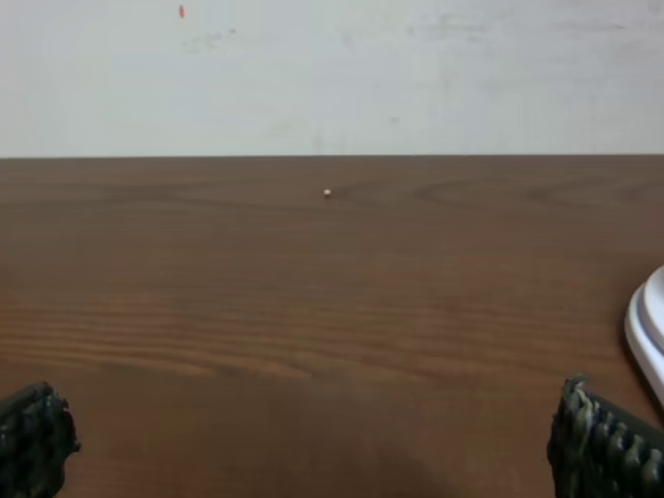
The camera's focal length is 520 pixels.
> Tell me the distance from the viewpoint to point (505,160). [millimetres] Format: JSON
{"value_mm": 588}
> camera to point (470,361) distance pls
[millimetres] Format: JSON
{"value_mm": 327}
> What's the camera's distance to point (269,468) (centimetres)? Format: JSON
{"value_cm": 26.5}
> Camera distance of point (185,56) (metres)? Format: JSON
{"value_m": 0.559}
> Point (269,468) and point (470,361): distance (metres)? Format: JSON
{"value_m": 0.141}
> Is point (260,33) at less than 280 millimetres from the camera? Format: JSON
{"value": false}
